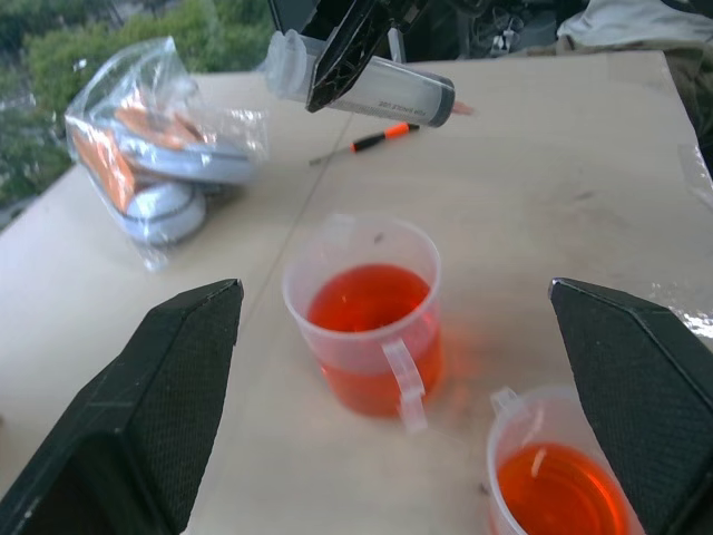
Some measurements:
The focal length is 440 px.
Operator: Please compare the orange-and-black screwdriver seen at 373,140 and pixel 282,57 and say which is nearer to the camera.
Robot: Pixel 282,57 is nearer.
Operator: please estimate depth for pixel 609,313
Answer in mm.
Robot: Around 80 mm.
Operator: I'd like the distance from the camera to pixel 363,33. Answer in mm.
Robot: It's 218 mm away.
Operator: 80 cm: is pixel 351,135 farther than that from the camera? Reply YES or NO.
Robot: NO.
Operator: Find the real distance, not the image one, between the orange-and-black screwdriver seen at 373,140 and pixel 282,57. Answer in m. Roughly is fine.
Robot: Roughly 0.26 m in a straight line.
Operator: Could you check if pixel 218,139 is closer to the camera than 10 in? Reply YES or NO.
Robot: NO.
